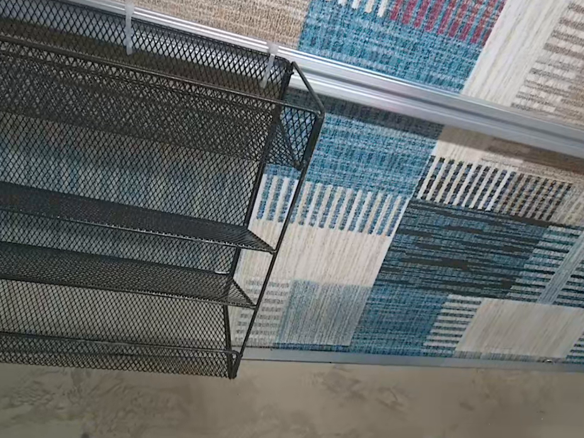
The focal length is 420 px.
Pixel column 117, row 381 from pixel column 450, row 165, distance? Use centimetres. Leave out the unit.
50.3
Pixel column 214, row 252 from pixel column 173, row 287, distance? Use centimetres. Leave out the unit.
6.4
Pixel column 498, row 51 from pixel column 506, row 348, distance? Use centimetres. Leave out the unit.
52.9
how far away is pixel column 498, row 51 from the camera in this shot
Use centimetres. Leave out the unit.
51.3
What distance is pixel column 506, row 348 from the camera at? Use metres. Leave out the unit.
0.812
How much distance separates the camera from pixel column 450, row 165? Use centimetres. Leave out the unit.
58.4
